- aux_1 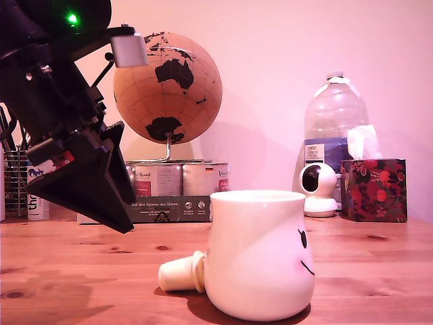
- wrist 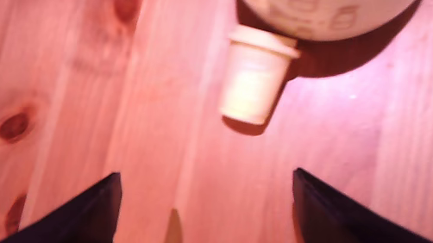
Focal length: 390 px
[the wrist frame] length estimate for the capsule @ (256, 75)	4.3 centimeters
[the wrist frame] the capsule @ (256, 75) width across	2.8 centimeters
